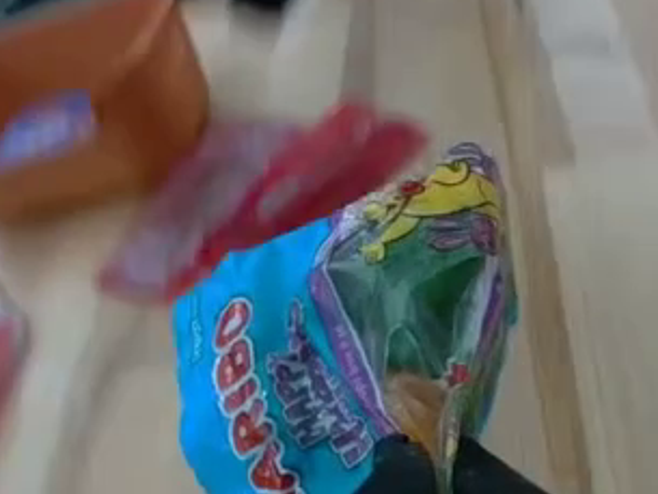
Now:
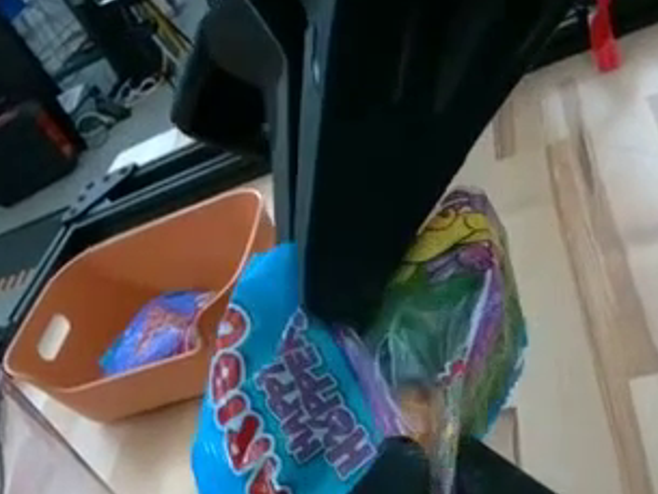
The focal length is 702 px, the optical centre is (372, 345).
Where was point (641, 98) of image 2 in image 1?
out of view
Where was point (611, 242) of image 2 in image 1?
[537, 57]
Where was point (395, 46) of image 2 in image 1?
out of view
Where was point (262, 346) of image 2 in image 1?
moved
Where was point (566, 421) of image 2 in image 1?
hidden
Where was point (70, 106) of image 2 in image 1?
out of view
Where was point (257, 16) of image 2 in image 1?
out of view
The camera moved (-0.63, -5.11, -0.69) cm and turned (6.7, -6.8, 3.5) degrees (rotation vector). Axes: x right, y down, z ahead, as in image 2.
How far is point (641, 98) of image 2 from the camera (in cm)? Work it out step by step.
Match in image 1: out of view, so can't triangulate
Estimated depth ≈ 38.7 cm
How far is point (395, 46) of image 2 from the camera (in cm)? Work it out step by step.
Match in image 1: out of view, so can't triangulate
Estimated depth ≈ 11.1 cm
